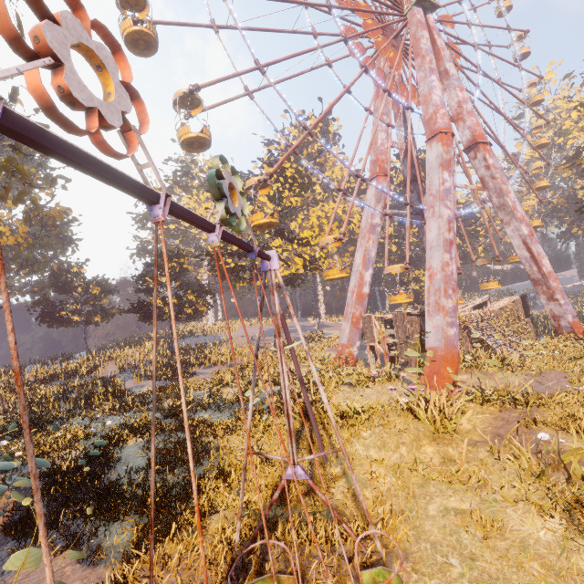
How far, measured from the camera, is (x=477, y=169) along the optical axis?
863 inches

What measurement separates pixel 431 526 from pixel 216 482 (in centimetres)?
638

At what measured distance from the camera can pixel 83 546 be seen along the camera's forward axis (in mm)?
7676

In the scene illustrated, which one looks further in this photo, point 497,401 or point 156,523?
point 497,401

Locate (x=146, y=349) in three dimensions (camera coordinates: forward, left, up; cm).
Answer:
(3409, 1699, -677)

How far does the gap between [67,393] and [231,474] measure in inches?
680

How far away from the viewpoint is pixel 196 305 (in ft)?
102

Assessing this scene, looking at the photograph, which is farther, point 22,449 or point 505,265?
point 505,265

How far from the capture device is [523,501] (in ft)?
20.2

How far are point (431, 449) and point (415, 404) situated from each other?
1627 mm

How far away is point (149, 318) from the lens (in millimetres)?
27250

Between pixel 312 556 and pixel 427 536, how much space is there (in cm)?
234

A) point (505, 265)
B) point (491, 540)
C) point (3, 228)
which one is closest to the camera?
point (491, 540)

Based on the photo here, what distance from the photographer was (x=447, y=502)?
679 cm

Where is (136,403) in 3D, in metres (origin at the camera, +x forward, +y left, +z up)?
(17.02, 9.07, -6.51)

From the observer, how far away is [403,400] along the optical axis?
10844 mm

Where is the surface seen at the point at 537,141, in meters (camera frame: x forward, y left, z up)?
(32.81, -27.63, 16.87)

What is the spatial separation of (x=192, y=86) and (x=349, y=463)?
1735cm

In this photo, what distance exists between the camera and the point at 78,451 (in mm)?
12234

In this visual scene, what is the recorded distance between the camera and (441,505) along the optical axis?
21.9ft

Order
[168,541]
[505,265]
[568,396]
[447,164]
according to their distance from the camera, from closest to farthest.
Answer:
[168,541] → [568,396] → [447,164] → [505,265]

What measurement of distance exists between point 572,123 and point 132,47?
7034cm
